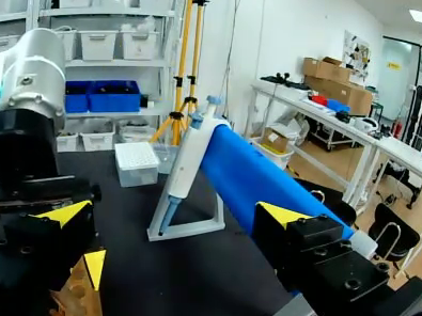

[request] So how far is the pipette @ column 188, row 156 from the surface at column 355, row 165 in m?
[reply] Approx. 3.11 m
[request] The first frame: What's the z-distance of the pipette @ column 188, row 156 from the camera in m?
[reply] Approx. 0.29 m
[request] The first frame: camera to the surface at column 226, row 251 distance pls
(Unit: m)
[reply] Approx. 0.43 m
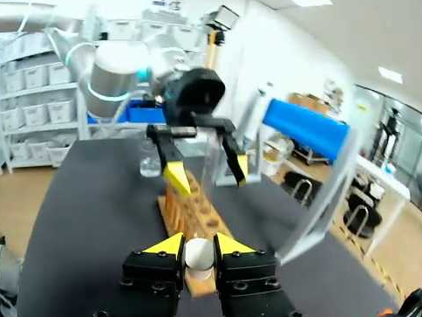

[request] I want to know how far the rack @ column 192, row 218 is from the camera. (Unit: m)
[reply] Approx. 0.28 m
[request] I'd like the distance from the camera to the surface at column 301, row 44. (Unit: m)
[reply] Approx. 2.80 m
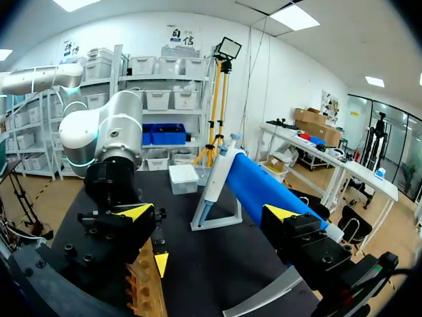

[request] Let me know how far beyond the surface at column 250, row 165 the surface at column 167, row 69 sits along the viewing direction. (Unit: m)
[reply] Approx. 1.24 m
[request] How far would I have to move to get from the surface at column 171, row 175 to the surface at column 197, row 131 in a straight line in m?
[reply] Approx. 1.88 m
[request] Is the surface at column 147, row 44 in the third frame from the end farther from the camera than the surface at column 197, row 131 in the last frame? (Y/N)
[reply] N
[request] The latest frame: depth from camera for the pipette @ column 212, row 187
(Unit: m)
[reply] Approx. 0.30 m
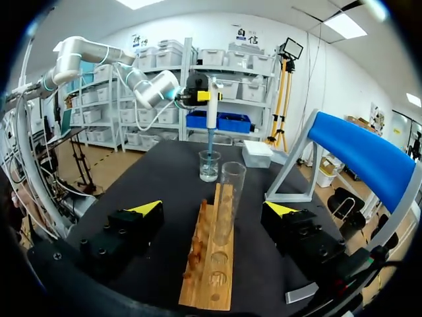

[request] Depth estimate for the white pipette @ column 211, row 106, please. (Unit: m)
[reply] Approx. 0.34 m
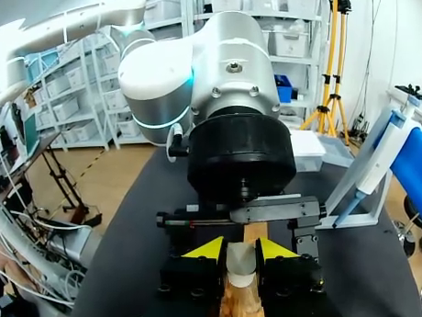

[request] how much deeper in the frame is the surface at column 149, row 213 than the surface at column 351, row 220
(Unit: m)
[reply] Approx. 0.12 m
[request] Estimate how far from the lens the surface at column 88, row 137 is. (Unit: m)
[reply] Approx. 2.51 m
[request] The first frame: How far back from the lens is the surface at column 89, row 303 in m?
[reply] Approx. 0.21 m
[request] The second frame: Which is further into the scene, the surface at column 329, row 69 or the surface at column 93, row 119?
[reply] The surface at column 329, row 69
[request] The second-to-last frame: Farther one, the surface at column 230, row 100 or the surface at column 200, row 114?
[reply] The surface at column 200, row 114
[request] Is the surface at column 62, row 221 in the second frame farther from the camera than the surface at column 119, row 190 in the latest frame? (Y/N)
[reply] N
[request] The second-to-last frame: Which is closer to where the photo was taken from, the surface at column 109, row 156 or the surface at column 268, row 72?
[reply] The surface at column 268, row 72
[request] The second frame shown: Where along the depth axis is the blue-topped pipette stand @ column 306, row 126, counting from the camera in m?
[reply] Approx. 0.32 m
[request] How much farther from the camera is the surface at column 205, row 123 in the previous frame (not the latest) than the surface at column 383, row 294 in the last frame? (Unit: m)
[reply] 1.59 m
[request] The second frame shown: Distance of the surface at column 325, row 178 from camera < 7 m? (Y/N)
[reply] Y
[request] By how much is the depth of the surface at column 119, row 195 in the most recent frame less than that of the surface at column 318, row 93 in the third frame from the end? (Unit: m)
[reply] 1.25 m
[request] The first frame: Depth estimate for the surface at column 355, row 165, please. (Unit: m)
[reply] Approx. 2.65 m
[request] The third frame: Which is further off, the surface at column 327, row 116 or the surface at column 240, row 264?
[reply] The surface at column 327, row 116
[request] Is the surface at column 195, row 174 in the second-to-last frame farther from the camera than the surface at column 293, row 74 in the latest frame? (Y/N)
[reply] N
